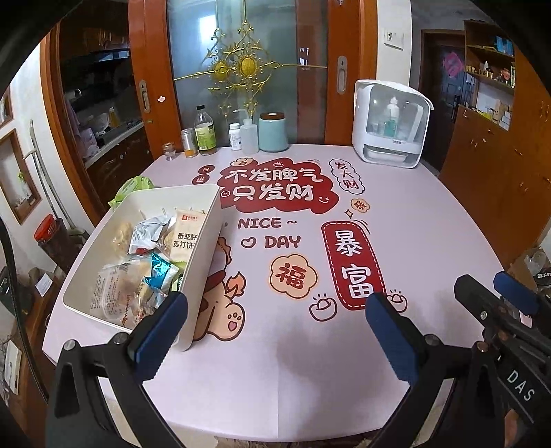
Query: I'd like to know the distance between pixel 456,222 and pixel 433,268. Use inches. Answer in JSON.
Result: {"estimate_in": 9.4}
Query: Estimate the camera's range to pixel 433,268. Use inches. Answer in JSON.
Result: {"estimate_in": 13.4}
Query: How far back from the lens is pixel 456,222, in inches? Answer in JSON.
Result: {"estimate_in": 17.2}
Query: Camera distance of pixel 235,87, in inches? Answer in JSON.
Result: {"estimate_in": 25.9}
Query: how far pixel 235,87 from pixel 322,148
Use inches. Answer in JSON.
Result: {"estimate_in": 16.5}
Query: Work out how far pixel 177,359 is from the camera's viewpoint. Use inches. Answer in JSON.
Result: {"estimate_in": 9.7}
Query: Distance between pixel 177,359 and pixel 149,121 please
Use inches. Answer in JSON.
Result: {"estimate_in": 36.6}
